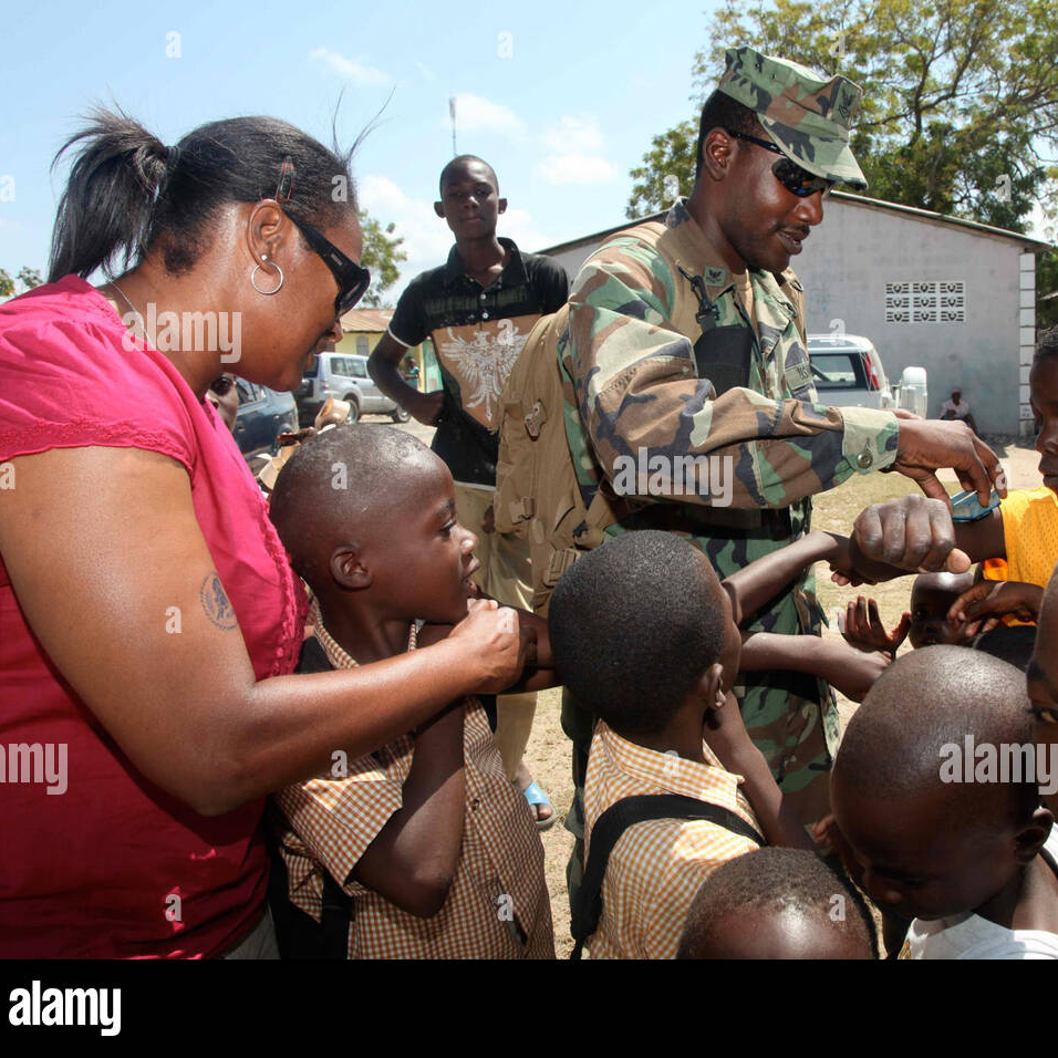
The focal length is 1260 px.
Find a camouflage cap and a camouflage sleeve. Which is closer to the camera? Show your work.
Camouflage cap: at (798, 111), depth ~ 173.6 cm
Camouflage sleeve: at (687, 405), depth ~ 153.0 cm
Comparison: 153.0 < 173.6
Closer: camouflage sleeve
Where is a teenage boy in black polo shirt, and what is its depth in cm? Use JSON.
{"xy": [472, 384], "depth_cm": 279.1}
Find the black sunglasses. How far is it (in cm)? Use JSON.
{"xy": [325, 249], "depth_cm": 132.7}
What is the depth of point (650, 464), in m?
1.527
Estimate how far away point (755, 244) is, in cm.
177.1
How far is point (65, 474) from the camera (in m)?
1.056
